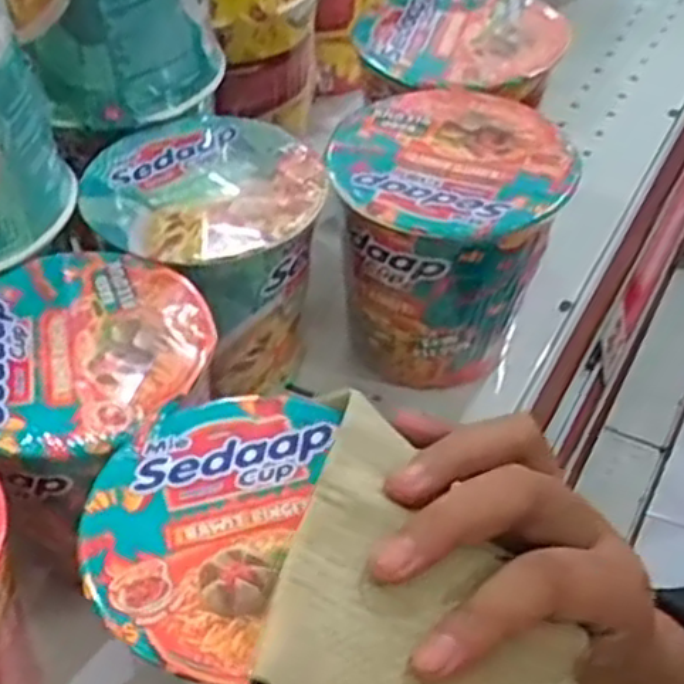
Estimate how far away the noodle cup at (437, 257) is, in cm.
44.6
